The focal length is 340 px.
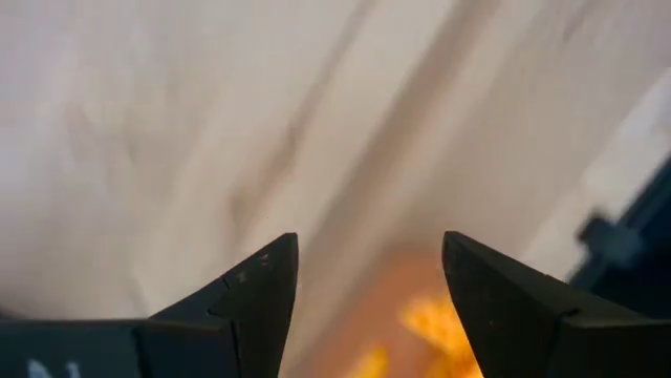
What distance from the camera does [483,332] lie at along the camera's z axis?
8.1cm

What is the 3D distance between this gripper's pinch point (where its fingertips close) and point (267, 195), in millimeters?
131

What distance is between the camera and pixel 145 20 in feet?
0.639

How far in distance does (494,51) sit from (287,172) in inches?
6.09

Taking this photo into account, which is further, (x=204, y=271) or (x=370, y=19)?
(x=204, y=271)

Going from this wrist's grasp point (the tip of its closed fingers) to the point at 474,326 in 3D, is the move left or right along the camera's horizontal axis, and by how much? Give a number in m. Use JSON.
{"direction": "right", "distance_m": 0.024}

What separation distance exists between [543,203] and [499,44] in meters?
0.117

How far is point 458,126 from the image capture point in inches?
8.95

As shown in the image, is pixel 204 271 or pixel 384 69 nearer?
pixel 384 69

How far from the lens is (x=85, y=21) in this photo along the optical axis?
0.192 meters

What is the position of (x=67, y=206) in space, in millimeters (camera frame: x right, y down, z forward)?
(-174, 9, 215)

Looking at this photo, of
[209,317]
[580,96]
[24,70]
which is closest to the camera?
[209,317]

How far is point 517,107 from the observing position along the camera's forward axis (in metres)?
0.228

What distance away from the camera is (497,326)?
75mm

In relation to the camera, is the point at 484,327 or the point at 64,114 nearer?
the point at 484,327

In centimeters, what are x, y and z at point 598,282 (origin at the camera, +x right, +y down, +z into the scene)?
(20.5, 7.2, 26.5)

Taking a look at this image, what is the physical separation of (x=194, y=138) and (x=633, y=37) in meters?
0.295

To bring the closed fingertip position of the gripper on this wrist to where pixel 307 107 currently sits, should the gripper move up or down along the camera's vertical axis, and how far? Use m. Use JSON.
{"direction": "up", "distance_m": 0.072}

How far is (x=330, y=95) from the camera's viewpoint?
0.215 meters

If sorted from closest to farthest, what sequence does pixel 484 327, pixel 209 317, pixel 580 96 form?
pixel 209 317 → pixel 484 327 → pixel 580 96

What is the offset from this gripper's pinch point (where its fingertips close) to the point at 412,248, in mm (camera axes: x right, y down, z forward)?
(44, 21, 136)

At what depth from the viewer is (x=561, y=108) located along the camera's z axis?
0.231m

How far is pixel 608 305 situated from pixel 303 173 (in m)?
0.182

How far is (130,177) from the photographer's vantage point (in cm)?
21.5

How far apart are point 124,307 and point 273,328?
21.1cm

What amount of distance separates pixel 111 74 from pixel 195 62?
50 millimetres

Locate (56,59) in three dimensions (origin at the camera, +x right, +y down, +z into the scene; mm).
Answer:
(-164, -77, 195)
